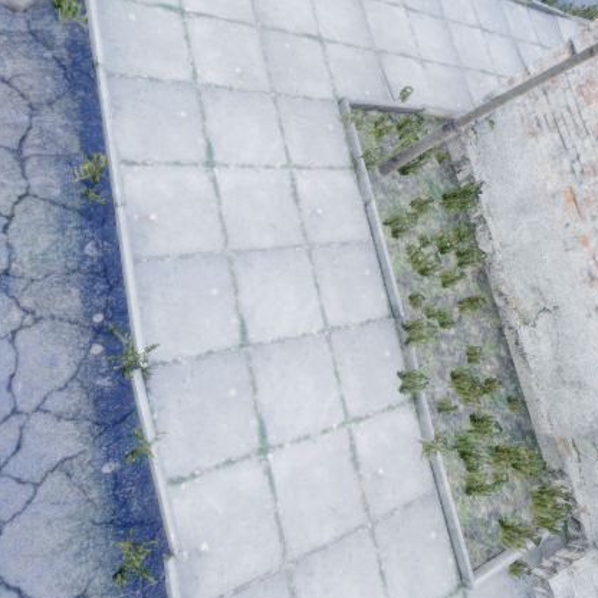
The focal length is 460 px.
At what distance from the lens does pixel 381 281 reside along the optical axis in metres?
5.78

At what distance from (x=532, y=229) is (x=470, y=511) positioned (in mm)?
3609

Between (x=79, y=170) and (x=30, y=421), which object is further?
(x=79, y=170)

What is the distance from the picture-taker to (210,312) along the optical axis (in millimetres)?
4591

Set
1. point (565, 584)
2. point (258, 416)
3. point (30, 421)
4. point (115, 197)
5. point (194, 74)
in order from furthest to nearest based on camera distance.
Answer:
point (565, 584) → point (194, 74) → point (258, 416) → point (115, 197) → point (30, 421)

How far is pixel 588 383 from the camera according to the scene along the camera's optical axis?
19.2ft

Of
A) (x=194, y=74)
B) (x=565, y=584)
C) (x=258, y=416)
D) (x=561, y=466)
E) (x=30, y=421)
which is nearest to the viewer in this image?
(x=30, y=421)

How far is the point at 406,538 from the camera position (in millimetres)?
5209

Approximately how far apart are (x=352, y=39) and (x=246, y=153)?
9.52ft

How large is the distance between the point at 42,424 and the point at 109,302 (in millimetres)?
1088

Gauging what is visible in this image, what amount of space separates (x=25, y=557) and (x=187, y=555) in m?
1.22

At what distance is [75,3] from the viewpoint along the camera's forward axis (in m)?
4.21

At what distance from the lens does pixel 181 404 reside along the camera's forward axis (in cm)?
430

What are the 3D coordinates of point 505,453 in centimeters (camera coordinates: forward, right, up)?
(622, 266, -195)

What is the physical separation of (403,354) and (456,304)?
1262mm

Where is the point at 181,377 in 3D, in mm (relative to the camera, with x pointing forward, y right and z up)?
(4339, -1087, -695)

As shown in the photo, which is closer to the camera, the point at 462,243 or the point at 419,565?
the point at 419,565

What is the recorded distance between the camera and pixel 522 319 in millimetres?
6463

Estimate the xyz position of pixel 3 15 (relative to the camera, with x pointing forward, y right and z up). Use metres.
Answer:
(4.11, -2.83, 2.73)

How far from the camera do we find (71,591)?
12.0ft

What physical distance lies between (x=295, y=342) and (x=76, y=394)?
2136 millimetres

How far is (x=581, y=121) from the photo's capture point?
17.6 ft

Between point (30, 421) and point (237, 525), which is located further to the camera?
point (237, 525)
